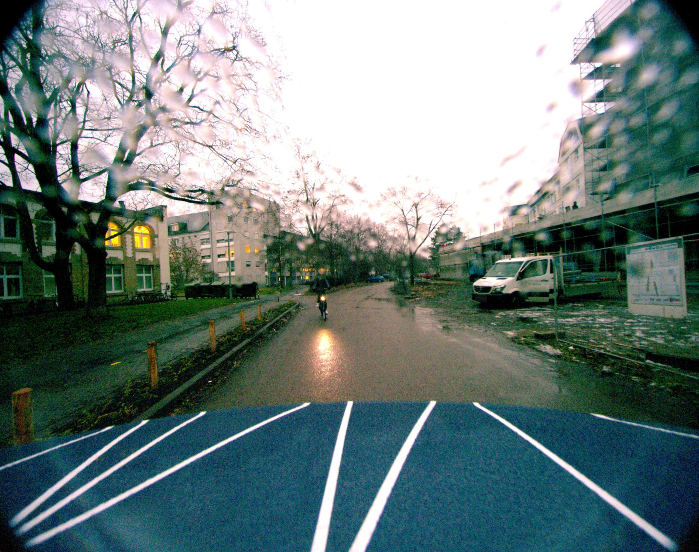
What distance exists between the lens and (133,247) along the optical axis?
20.5m

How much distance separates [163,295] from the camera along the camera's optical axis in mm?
20517

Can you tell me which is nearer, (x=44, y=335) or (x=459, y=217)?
(x=44, y=335)

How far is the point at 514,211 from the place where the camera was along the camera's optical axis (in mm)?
70238

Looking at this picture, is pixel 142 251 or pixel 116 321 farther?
pixel 142 251

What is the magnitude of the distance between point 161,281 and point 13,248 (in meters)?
8.33

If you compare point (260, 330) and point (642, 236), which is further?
point (642, 236)

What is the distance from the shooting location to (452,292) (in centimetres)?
1947

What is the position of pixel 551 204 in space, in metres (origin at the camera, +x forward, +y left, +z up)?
(51.02, -41.72, 15.41)

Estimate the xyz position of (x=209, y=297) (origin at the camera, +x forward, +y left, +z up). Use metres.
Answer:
(20.82, 12.02, -1.58)

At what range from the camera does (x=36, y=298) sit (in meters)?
15.6

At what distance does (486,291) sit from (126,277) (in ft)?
85.2

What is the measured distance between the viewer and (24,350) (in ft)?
19.7

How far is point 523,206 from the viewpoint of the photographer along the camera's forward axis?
6973cm

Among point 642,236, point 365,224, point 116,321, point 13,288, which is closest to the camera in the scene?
point 116,321

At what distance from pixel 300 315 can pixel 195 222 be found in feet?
189

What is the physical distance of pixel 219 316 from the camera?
10265mm

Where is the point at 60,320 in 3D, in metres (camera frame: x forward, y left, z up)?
(11.00, 13.03, -1.85)

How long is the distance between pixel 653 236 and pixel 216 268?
60.3m

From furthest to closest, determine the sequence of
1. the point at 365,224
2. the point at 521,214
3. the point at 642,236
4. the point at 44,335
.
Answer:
the point at 521,214 > the point at 365,224 > the point at 642,236 > the point at 44,335

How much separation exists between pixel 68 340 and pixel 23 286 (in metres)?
15.5

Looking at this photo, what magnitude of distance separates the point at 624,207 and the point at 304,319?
69.8 ft

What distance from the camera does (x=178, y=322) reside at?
9.17m
